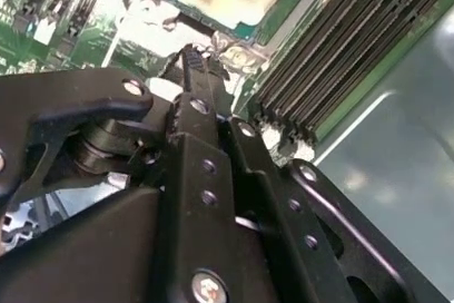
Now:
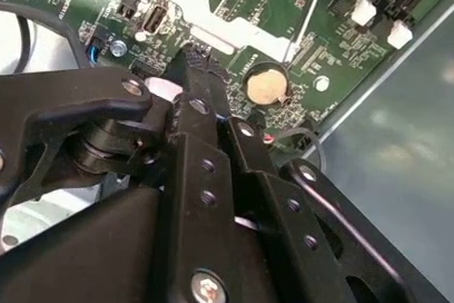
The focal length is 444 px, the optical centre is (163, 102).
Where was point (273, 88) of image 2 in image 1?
hidden
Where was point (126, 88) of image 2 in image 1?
on the gripper
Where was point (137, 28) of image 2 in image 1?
hidden
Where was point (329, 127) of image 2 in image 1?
hidden
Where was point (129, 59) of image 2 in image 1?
hidden
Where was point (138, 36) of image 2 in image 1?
hidden
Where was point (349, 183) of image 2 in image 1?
hidden
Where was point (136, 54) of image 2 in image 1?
hidden
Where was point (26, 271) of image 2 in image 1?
on the gripper
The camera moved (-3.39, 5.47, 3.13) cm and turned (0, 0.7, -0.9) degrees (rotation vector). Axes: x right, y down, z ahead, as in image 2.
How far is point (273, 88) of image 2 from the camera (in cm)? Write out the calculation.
In image 1: hidden, so can't triangulate
Depth by eye ≈ 21.5 cm
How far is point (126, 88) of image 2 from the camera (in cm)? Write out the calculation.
In image 1: it moves with the camera, so can't triangulate
Depth by eye ≈ 11.3 cm
